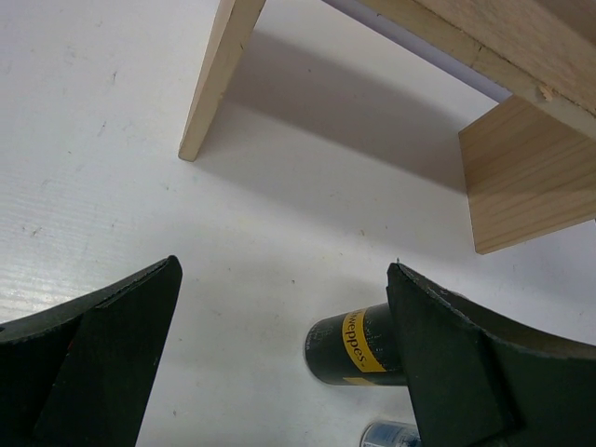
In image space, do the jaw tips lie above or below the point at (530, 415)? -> The jaw tips appear above the point at (530, 415) in the picture.
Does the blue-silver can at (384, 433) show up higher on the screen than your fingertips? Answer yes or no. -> No.
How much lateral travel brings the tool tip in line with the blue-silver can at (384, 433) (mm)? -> 80 mm to the right, roughly.
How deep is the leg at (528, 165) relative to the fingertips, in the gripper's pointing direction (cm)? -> That'd be 25.7 cm.
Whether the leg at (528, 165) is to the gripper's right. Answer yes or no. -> yes
